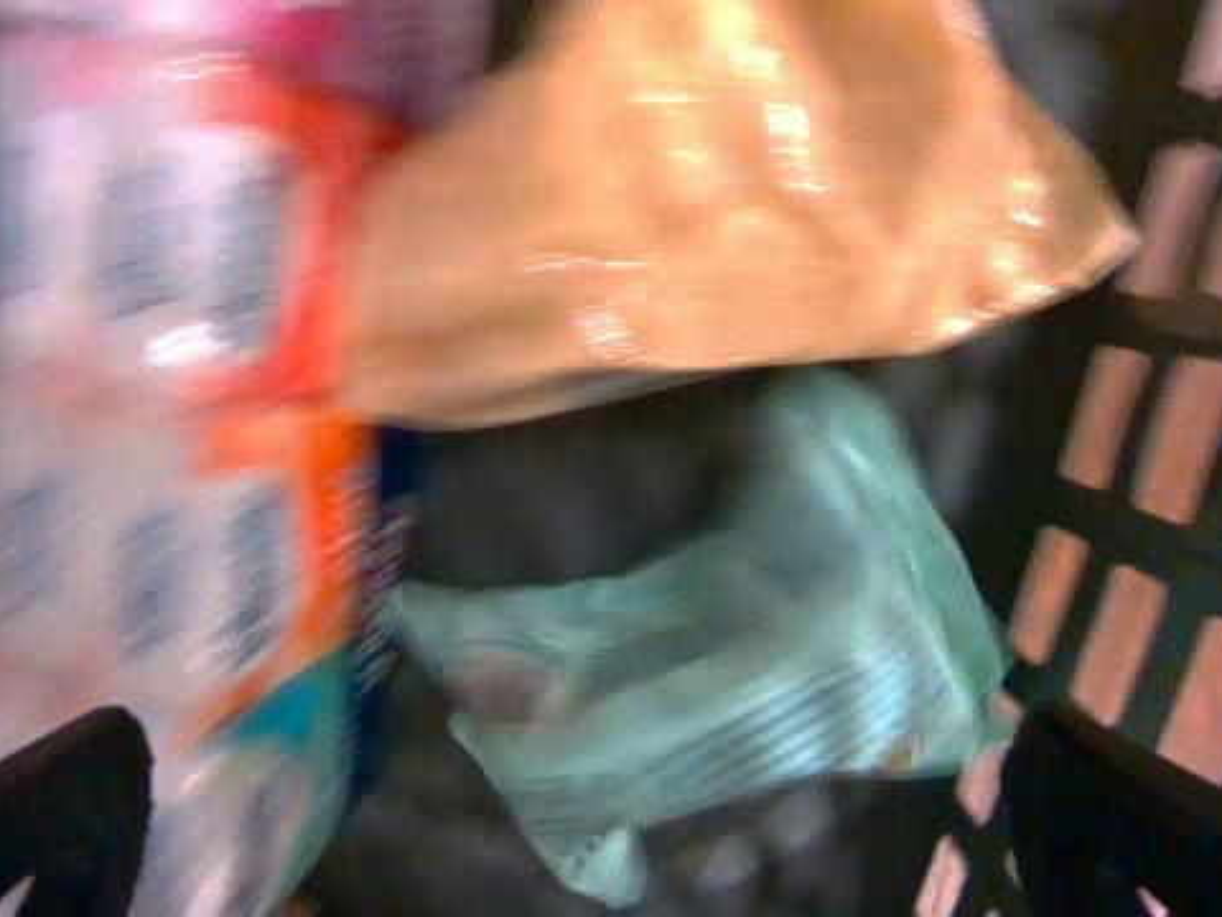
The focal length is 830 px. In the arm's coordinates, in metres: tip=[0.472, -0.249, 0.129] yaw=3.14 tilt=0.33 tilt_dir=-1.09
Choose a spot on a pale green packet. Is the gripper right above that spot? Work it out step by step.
Pale green packet: pixel (790, 658)
Where the gripper would land: (675, 525)
Offset right in the picture ≈ 0.026 m
Offset up in the picture ≈ -0.016 m
Picture right, in the arm's axes = (cos(yaw), sin(yaw)) = (cos(3.14), sin(3.14)) = (-1.000, 0.002)
Picture up, in the arm's axes = (-sin(yaw), cos(yaw)) = (-0.002, -1.000)
Move = offset right × picture right + offset up × picture up = 0.026 × (-1.000, 0.002) + (-0.016) × (-0.002, -1.000) = (-0.026, 0.016) m
New position = tip + move = (0.472, -0.249) + (-0.026, 0.016) = (0.446, -0.233) m
Distance to move = √((-0.026)² + 0.016²) = 0.031 m
Lined up (within 0.02 m)? 0.031 ≥ 0.02, so no
